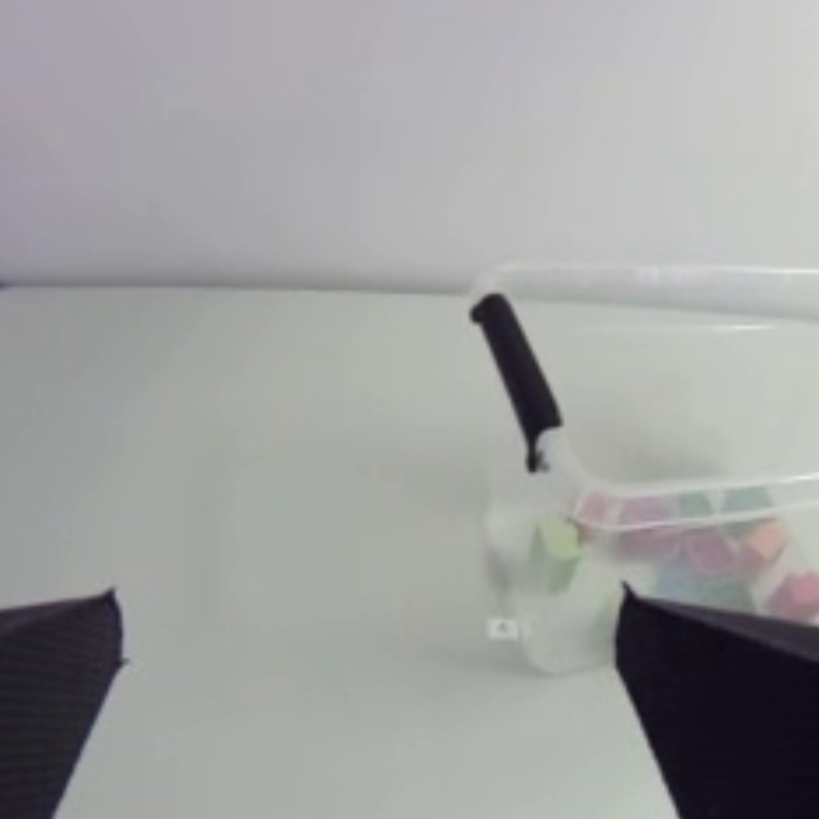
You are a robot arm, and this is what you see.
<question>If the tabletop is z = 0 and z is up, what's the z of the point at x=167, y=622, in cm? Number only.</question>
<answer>0</answer>
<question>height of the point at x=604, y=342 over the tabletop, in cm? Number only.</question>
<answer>13</answer>
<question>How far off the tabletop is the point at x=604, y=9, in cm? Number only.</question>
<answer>28</answer>
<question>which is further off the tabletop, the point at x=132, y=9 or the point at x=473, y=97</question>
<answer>point at x=132, y=9</answer>
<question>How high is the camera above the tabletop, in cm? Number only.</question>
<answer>40</answer>
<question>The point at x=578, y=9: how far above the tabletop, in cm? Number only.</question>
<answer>28</answer>
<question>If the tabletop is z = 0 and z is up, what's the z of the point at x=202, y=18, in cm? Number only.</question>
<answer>26</answer>
